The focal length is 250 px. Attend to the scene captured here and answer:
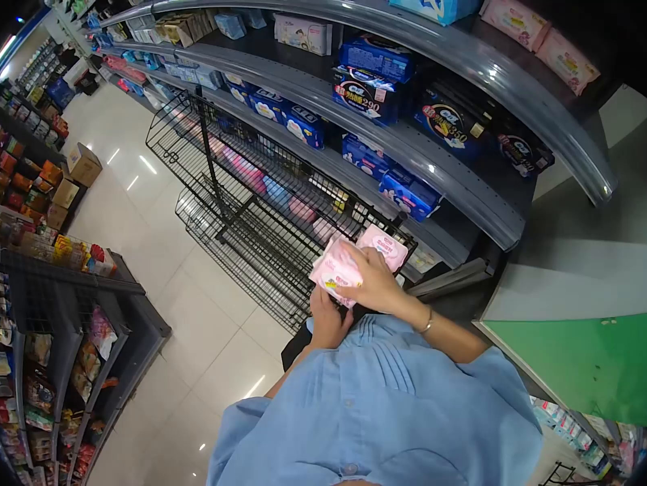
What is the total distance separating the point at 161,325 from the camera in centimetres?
128.4

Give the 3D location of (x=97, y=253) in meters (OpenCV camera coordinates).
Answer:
(-1.570, 0.052, 1.188)

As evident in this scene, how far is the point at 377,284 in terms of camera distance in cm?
39.3

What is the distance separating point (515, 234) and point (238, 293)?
136.8cm

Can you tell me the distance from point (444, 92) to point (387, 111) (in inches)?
4.62

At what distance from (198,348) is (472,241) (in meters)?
1.55

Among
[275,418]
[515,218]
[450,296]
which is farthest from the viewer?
[450,296]

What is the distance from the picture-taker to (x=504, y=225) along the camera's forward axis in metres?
0.39

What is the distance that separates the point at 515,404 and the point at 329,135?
715 millimetres

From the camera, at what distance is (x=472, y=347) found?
0.33 m

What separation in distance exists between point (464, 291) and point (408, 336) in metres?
0.66

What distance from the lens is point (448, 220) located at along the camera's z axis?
2.032 feet

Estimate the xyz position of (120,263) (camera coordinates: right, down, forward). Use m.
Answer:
(-1.531, 0.137, 1.407)

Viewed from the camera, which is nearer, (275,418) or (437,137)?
(275,418)

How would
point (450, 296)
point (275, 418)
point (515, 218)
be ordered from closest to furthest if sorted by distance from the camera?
point (275, 418), point (515, 218), point (450, 296)

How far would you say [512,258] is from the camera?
651 millimetres

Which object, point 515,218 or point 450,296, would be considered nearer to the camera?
point 515,218

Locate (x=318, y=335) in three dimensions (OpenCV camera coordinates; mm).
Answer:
(-10, 195, 498)

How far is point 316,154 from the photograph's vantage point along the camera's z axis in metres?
0.71

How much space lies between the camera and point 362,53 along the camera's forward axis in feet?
1.06

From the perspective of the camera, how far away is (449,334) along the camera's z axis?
33.5cm

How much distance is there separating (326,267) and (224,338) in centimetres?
119.4
